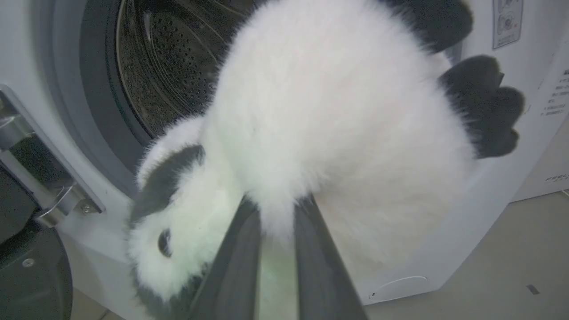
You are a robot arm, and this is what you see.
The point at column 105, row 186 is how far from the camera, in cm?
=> That's 21.9 cm.
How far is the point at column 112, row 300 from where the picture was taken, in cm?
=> Around 33.0 cm.
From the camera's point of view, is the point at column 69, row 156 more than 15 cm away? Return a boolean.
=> true
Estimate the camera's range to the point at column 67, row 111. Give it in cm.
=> Its depth is about 17.1 cm.
